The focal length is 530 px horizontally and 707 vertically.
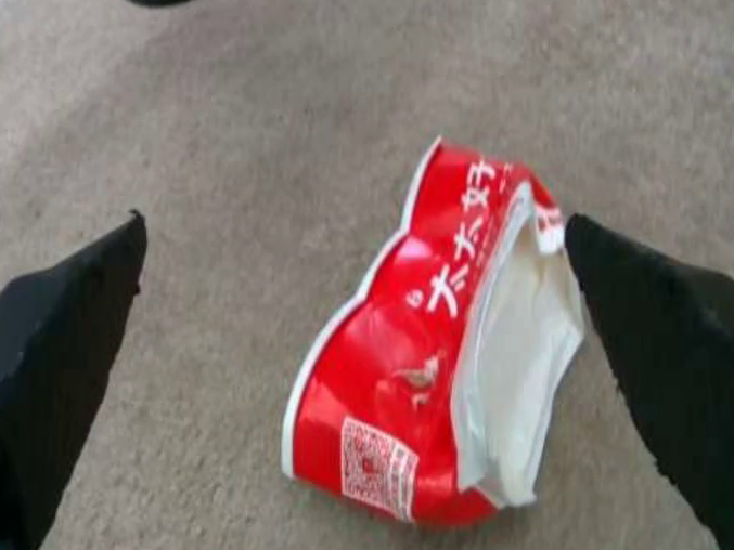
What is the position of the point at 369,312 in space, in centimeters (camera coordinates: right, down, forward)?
(0.0, 1.3, 24.1)

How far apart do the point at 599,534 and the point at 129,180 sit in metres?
0.339

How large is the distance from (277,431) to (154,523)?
0.225ft

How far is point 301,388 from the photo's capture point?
227mm

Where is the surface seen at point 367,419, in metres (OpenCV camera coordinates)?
(-0.001, 0.044, 0.215)

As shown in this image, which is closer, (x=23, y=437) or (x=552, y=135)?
(x=23, y=437)

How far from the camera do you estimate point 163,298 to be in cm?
31.7

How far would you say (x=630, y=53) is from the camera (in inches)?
12.58

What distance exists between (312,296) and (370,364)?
7.8 cm

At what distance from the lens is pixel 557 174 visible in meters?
0.292

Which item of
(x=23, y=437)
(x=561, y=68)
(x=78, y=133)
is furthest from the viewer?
(x=78, y=133)

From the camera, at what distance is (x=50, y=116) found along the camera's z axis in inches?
17.47

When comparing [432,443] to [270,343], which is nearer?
[432,443]

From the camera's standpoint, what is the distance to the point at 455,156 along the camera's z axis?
275 mm

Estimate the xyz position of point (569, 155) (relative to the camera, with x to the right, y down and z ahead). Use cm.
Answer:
(11.0, -5.0, 29.7)

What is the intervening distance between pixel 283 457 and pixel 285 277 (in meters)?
0.093

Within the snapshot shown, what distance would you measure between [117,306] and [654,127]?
0.285 m

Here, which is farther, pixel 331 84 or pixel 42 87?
pixel 42 87

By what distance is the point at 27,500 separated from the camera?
0.252 ft

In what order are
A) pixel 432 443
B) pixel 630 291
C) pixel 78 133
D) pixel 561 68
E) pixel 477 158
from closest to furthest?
1. pixel 630 291
2. pixel 432 443
3. pixel 477 158
4. pixel 561 68
5. pixel 78 133

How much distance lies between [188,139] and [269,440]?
205 mm

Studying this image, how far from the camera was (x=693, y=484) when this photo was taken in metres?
0.094

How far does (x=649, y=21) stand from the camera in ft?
1.073
